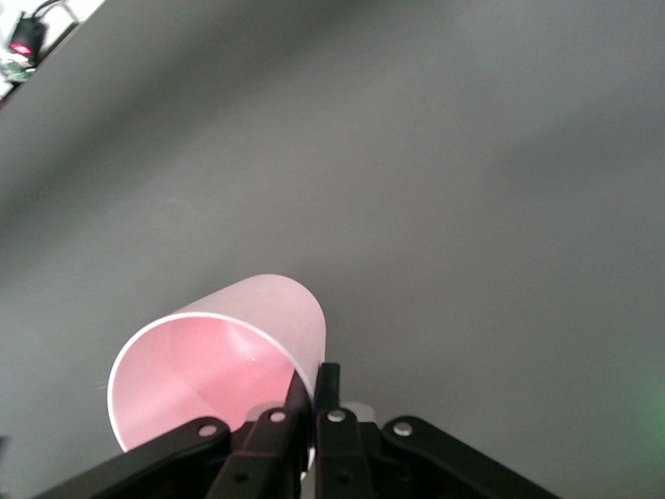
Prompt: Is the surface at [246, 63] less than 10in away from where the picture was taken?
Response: no

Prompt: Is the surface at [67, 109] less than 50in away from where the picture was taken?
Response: yes

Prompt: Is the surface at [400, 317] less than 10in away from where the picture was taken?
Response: no

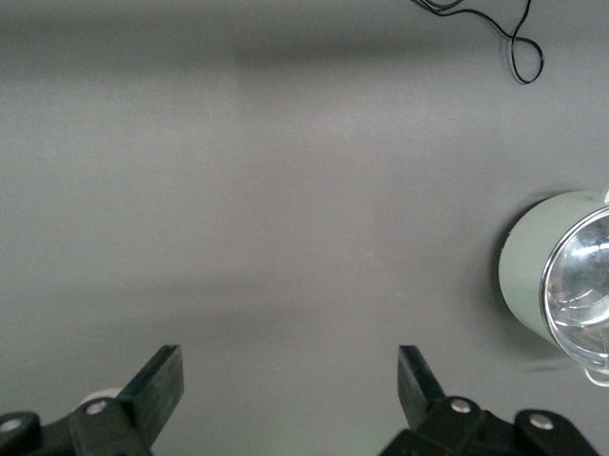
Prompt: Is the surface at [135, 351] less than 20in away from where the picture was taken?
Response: no

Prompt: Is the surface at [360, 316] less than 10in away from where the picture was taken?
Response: no

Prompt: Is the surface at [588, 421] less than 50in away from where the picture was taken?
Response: yes

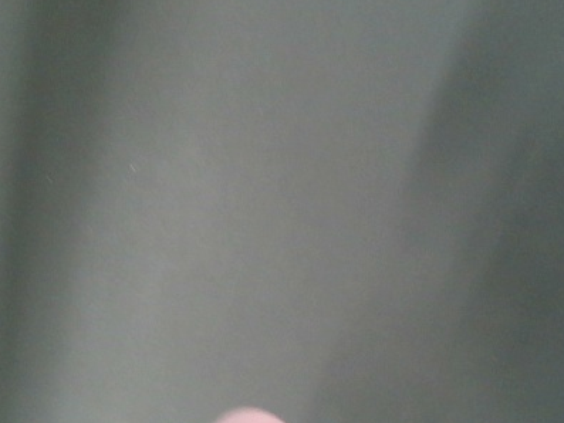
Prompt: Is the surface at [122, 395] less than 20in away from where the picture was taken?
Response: no

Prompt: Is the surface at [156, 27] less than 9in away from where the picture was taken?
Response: no

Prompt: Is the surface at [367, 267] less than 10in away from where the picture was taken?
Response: no

